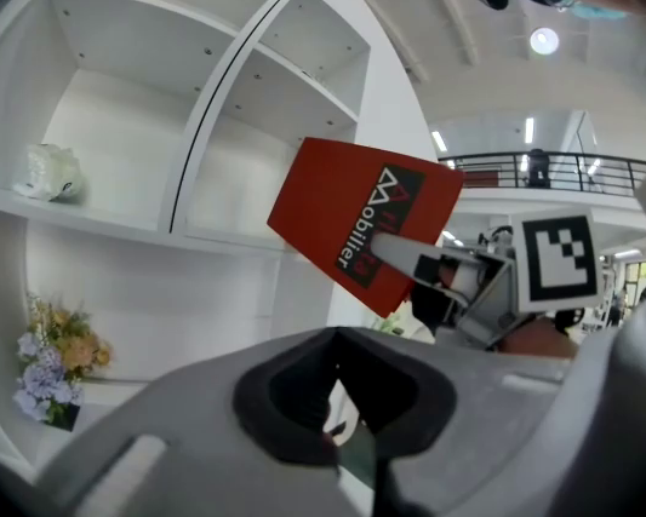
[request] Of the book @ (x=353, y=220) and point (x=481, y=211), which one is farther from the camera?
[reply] Point (x=481, y=211)
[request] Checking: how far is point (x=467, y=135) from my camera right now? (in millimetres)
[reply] 2546 millimetres
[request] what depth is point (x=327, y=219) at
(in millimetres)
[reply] 218 millimetres
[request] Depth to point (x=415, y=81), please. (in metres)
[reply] 2.18 metres
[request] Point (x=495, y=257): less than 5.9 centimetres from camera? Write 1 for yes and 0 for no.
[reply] 0
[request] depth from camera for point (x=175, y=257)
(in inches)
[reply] 14 inches
